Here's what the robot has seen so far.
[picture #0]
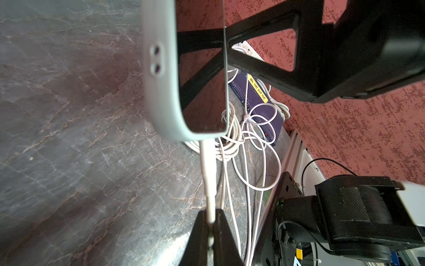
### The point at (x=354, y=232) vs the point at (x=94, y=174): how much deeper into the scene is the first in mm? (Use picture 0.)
34

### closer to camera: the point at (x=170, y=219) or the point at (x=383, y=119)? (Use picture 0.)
point at (x=170, y=219)

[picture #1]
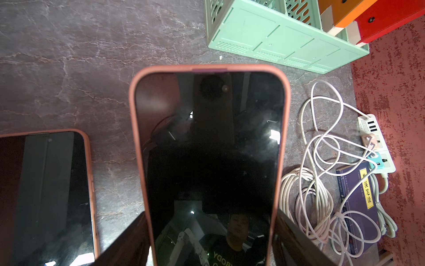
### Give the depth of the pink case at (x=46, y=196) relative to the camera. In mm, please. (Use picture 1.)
147

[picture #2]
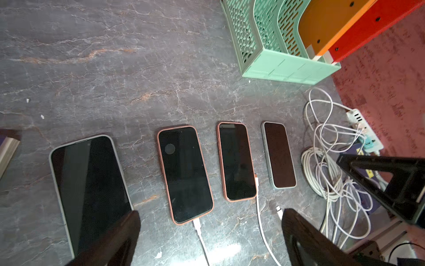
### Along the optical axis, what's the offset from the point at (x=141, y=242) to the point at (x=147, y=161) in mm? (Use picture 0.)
30

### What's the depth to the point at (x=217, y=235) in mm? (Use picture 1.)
80

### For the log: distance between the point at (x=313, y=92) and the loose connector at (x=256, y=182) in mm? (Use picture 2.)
414

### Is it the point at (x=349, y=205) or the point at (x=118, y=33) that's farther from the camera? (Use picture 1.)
point at (x=349, y=205)

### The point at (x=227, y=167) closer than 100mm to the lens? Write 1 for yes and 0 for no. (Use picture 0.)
0

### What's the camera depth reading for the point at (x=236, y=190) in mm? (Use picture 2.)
291

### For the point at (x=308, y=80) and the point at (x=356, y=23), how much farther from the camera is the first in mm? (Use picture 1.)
86

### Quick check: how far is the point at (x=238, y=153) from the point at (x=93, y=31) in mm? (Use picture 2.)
364

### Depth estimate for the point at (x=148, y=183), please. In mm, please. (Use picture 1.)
75

